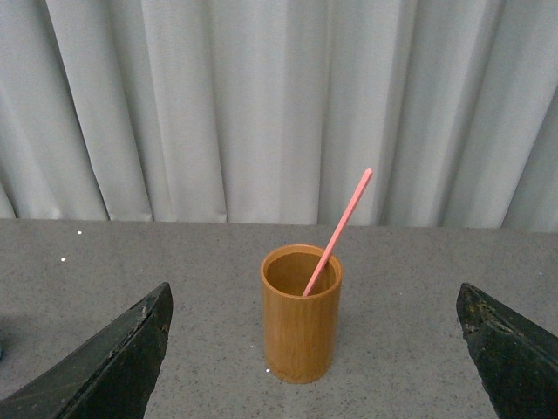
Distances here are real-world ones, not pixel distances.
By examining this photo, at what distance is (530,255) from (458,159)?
19.9cm

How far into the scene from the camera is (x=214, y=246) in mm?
587

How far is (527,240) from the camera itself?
61.3 centimetres

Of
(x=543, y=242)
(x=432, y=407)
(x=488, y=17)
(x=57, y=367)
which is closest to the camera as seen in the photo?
(x=57, y=367)

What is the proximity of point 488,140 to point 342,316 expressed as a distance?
1.334ft

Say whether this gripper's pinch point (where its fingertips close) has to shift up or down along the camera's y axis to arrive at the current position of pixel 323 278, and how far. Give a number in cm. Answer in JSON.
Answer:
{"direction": "down", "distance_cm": 4.5}

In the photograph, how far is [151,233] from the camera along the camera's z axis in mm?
619

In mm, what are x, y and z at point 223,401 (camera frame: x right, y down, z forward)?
(-58, 195, 358)

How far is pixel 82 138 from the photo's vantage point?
0.578 metres

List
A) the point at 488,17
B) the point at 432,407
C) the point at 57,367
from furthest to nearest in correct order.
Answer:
1. the point at 488,17
2. the point at 432,407
3. the point at 57,367

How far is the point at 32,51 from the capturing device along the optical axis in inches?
19.75

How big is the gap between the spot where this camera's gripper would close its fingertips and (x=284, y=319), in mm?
241

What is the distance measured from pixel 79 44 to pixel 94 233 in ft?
1.012

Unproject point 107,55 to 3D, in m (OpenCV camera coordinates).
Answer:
(-0.254, -0.234, 0.509)

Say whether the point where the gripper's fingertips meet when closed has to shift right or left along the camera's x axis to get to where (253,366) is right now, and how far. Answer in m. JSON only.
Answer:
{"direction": "left", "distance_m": 0.038}

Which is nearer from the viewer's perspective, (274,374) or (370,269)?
(274,374)

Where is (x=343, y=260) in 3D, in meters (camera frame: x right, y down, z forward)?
(0.103, 0.075, 0.559)

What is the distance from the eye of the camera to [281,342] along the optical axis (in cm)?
35.0

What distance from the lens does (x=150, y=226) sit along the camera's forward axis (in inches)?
25.12

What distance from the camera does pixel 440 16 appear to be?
0.505 meters

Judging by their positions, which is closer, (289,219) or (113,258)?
(113,258)

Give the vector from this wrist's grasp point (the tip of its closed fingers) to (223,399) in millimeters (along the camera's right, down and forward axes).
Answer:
(-66, 172, 260)

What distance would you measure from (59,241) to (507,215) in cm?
82.4

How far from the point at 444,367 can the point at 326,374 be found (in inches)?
5.37

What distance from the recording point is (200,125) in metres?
0.551

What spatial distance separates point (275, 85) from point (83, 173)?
369 mm
